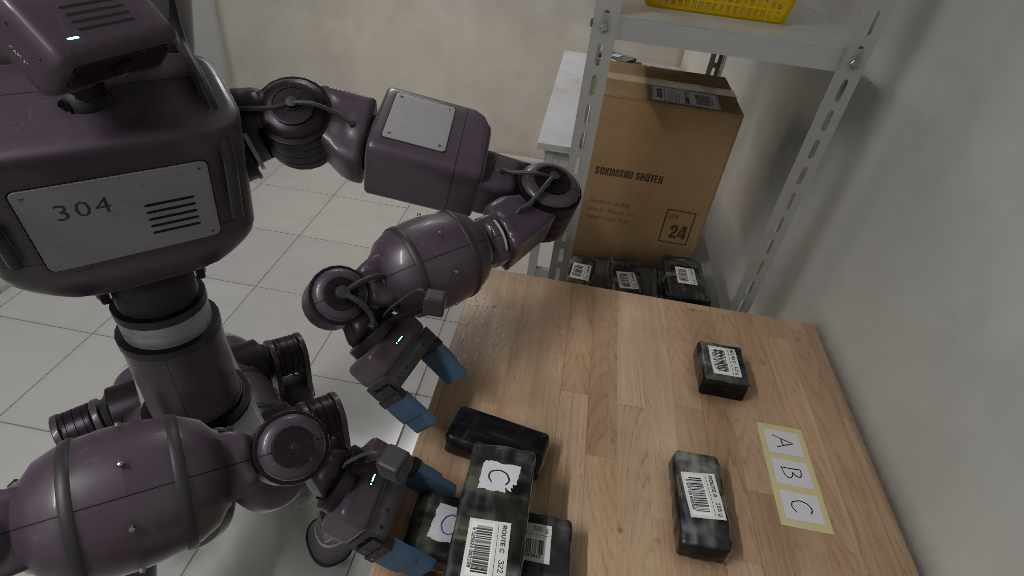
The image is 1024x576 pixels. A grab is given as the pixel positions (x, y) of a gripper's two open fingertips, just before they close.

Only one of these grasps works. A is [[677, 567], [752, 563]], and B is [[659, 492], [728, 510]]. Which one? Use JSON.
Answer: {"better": "B", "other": "slips"}

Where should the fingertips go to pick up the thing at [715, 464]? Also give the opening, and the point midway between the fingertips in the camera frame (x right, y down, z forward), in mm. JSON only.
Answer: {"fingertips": [[657, 491], [730, 512]], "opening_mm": 89, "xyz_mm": [223, 263, 685]}

